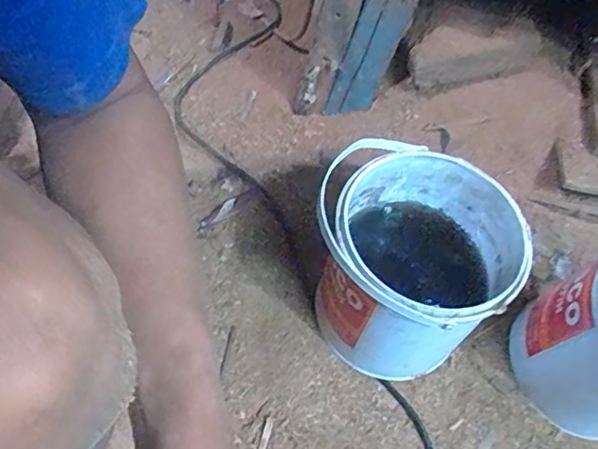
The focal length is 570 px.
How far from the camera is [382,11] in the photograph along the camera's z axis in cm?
68.4

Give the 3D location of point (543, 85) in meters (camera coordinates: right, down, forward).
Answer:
(0.330, -0.188, 0.773)

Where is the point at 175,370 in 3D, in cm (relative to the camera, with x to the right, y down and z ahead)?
(-6.4, 7.6, 29.8)

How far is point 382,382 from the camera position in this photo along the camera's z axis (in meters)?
0.649

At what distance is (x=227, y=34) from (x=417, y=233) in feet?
1.676

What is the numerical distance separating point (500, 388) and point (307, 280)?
25.8 cm

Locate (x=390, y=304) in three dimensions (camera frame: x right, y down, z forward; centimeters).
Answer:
(7.7, 6.8, 48.4)

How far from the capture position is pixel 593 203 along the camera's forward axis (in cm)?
75.1

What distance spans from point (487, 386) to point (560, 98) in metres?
0.411

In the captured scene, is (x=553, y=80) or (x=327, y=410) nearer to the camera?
(x=327, y=410)

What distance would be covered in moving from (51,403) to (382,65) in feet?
2.130

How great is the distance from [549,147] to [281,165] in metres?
0.362

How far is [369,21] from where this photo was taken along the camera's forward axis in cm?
70.0

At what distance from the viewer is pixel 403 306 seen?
1.582ft

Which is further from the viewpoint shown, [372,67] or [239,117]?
[239,117]

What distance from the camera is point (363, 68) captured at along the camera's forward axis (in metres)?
0.750

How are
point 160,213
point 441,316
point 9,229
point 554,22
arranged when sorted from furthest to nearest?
point 554,22, point 441,316, point 160,213, point 9,229

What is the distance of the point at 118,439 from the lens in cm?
59.9

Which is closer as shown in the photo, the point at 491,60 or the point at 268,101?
the point at 491,60

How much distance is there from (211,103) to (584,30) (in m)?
0.511

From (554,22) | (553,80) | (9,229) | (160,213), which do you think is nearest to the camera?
(9,229)

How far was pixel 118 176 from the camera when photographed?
13.86 inches

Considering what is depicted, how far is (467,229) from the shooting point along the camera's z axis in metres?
0.639
